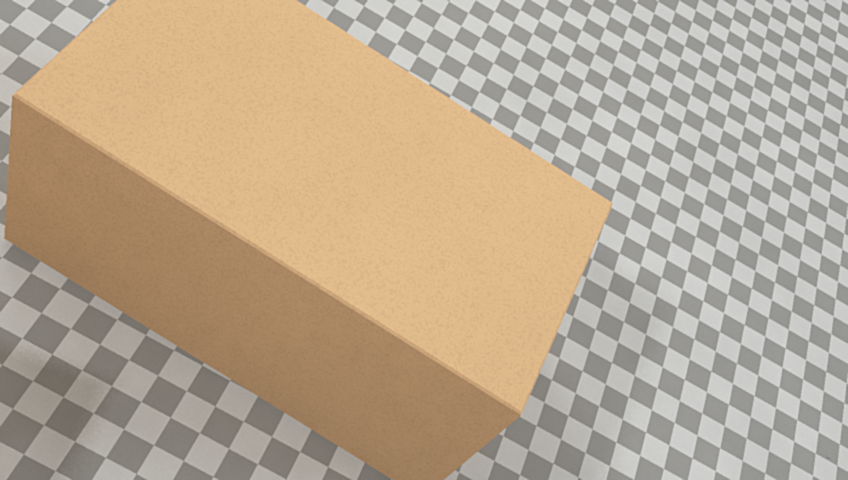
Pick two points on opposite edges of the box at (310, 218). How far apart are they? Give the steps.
Real size ≈ 18.7 cm
Endpoints: (53, 59), (543, 363)
Size in the image = sqrt((543 - 53)^2 + (363 - 59)^2) = 577 px
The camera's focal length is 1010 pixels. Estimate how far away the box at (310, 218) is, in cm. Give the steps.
Depth = focal length * real size / size in the image = 1010 * 18.7 / 577 = 32.7 cm
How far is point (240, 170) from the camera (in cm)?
32.8
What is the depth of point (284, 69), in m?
0.36
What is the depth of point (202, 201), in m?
0.32
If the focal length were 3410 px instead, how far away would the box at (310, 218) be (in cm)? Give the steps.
Depth = focal length * real size / size in the image = 3410 * 18.7 / 577 = 110.5 cm
